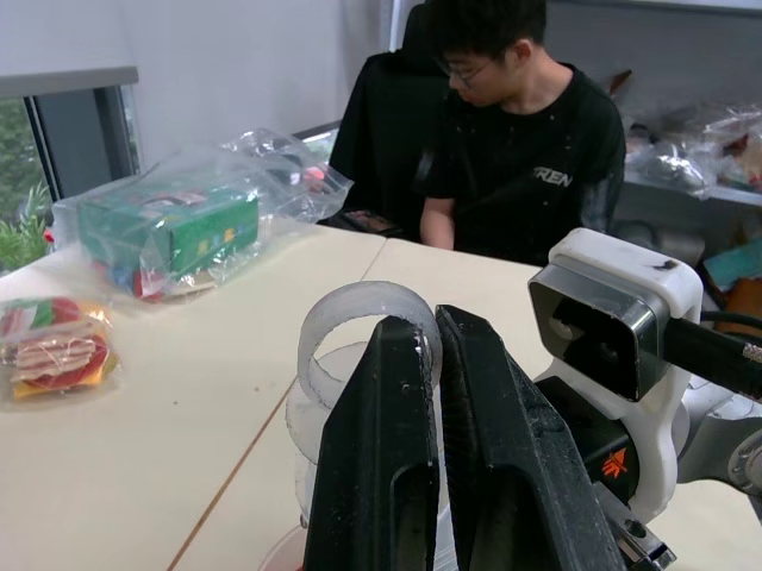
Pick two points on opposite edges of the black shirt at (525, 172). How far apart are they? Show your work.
True size ≈ 38.5 cm
Edge pixels: (424, 193), (624, 153)
Size in the image = √((624 − 424)² + (193 − 153)²) = 204 px
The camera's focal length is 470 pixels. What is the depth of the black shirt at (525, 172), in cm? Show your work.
Depth = focal length × true size / size in the image = 470 × 38.5 / 204 = 88.7 cm
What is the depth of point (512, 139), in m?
0.89
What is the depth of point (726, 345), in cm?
12.4
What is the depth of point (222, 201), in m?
0.54
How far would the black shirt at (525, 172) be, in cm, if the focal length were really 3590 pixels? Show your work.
Depth = focal length × true size / size in the image = 3590 × 38.5 / 204 = 677.5 cm
